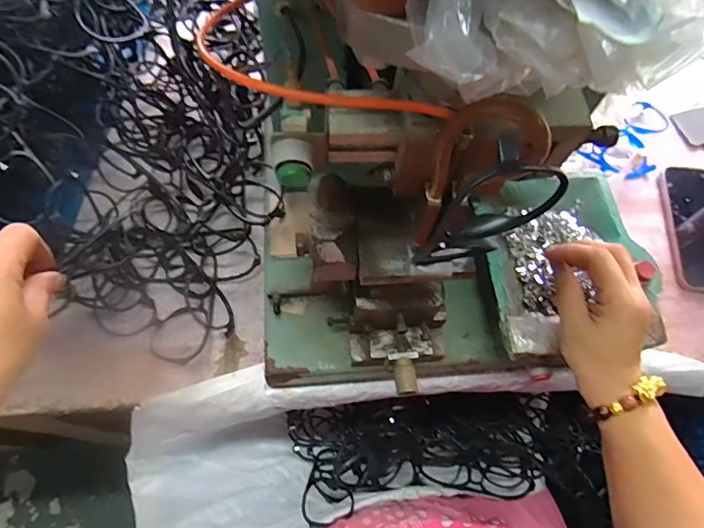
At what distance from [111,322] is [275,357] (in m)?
0.170

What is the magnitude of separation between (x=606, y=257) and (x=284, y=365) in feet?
0.930

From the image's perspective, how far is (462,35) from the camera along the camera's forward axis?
149mm

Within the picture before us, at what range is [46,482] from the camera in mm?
1070

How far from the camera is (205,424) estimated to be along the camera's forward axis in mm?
476

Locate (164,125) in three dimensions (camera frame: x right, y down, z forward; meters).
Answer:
(-0.196, -0.145, 0.500)

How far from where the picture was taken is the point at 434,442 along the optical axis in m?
0.591

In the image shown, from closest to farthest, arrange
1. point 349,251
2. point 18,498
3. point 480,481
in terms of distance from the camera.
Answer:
point 349,251 → point 480,481 → point 18,498

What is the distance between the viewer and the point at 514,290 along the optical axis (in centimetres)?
44.6

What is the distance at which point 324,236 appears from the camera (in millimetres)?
314

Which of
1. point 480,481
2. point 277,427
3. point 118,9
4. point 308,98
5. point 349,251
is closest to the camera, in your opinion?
point 308,98

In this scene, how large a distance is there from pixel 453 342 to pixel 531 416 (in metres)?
0.277

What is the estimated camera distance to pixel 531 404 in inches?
25.26

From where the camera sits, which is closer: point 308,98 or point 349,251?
point 308,98

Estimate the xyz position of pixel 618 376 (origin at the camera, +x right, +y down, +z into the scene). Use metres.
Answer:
(0.214, 0.090, 0.383)

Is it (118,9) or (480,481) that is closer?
(118,9)

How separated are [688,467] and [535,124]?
1.099 ft

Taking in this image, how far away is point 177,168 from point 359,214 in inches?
11.15

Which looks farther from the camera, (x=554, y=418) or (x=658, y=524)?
(x=554, y=418)

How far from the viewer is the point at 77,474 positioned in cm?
106.5

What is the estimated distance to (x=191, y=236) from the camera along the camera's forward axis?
50.0cm

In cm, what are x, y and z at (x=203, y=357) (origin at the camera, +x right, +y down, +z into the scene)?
(-14.4, 9.1, 46.5)

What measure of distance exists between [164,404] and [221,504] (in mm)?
165
